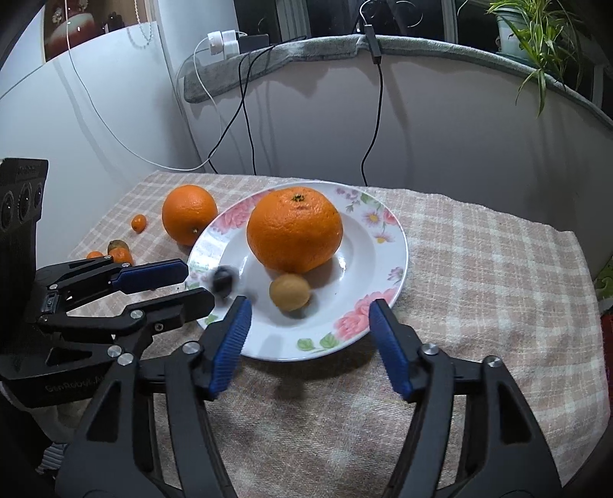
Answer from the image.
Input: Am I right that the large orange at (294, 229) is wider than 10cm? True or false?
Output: false
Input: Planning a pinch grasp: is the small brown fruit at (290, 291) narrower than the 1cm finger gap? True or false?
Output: false
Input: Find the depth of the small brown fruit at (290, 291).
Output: 15.6cm
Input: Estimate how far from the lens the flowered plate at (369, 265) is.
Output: 17.8cm
